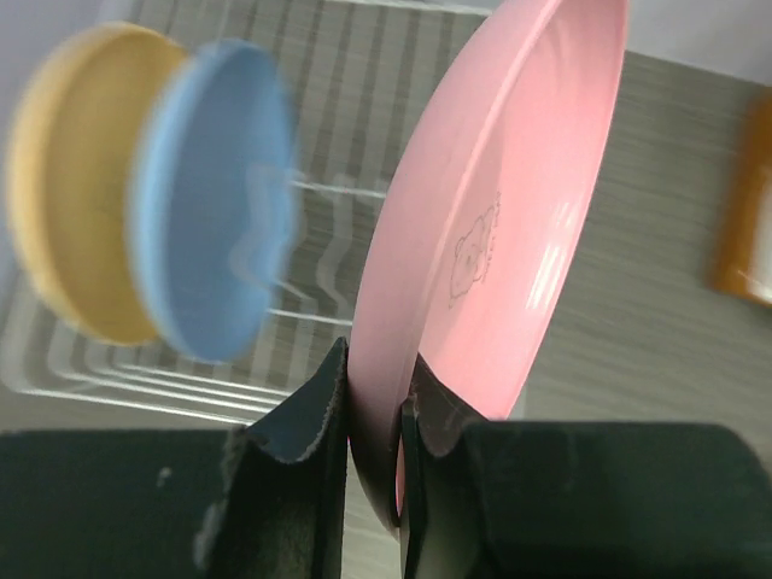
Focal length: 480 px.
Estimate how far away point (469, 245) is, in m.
0.190
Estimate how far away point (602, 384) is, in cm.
38.3
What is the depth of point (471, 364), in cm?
22.3
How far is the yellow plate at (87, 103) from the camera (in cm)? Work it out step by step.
True span: about 17.4 cm
Edges: (72, 322), (106, 26)
Span in pixels = sqrt((106 - 72)^2 + (322 - 26)^2) = 298 px
Depth = focal length * true span / span in pixels = 480 * 17.4 / 298 = 28.0 cm
